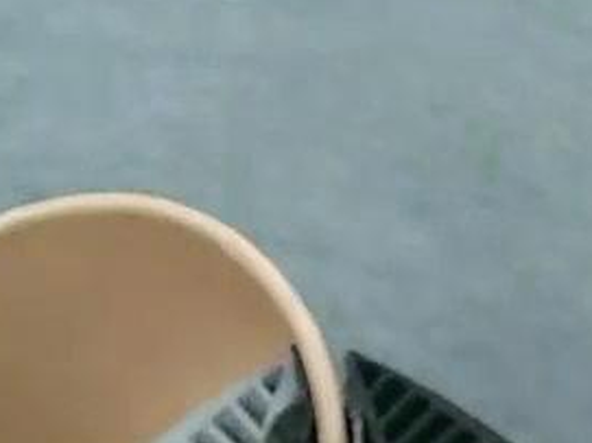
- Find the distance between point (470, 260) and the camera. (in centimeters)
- 30 cm
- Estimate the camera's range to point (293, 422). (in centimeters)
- 11 cm
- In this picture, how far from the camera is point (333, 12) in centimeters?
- 31 cm
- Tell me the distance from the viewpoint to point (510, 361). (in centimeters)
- 29 cm
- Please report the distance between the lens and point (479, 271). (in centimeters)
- 30 cm
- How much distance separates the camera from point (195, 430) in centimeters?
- 11 cm
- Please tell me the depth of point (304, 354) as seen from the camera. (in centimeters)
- 13 cm
